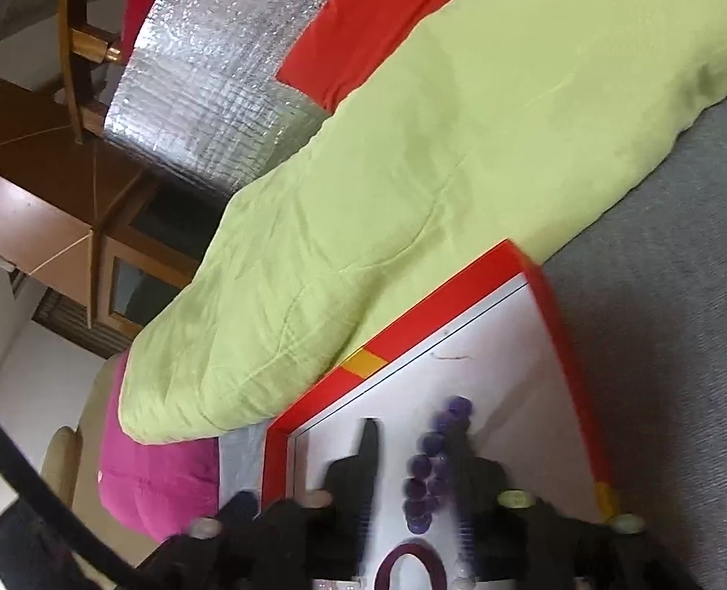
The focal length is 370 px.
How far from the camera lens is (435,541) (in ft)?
0.463

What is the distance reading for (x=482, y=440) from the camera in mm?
150

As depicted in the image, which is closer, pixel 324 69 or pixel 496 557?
pixel 496 557

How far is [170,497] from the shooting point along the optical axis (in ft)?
1.469

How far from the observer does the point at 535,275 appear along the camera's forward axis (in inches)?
5.95

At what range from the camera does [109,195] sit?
2.523 ft

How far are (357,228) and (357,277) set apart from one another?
3.1 centimetres

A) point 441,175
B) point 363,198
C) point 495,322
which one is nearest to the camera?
point 495,322

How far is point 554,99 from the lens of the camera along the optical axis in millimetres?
146

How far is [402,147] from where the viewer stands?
0.218 meters

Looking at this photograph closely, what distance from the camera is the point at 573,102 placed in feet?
0.453

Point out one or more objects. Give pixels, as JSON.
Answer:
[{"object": "purple bracelet", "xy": [435, 465]}]

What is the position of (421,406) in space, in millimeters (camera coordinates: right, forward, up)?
(31, 194, -61)

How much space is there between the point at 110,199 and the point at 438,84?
906 mm

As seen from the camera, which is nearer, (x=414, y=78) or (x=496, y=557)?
(x=496, y=557)

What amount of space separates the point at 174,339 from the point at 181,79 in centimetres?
60.8

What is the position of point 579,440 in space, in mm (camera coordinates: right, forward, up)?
(80, 112, -53)

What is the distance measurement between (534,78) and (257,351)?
26.6 centimetres
